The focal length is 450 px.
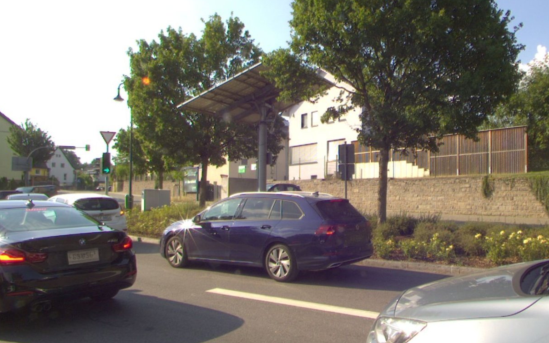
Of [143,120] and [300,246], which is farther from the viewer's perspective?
[143,120]

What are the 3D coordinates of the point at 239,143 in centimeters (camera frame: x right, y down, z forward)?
(-143, -113, 1903)

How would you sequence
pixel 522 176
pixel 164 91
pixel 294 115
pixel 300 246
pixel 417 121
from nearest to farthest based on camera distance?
pixel 300 246 → pixel 417 121 → pixel 164 91 → pixel 522 176 → pixel 294 115

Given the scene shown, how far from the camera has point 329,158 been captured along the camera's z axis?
39.8 meters

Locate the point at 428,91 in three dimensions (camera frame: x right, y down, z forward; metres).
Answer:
(3.90, -1.94, 11.00)

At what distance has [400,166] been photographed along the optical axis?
30.3 metres

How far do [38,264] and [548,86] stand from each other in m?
20.6

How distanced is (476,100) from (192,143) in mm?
12615

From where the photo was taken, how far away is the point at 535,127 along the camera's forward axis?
21089 mm

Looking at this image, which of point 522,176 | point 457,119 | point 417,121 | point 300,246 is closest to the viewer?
point 300,246

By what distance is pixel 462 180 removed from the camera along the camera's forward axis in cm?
2351

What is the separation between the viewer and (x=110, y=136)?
2611 cm

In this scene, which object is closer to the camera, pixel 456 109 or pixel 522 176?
pixel 456 109

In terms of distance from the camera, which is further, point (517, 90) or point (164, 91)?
point (164, 91)

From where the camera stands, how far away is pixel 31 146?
57.6 m

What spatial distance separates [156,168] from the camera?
31.3 metres

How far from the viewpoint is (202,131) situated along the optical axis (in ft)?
66.6

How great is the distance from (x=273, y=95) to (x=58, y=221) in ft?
33.5

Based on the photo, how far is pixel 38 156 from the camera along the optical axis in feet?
191

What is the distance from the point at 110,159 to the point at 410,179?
17.4 metres

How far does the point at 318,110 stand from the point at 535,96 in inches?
897

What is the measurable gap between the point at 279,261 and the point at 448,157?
72.6 ft

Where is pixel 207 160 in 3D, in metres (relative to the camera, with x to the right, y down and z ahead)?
(-2.77, -0.46, 19.37)
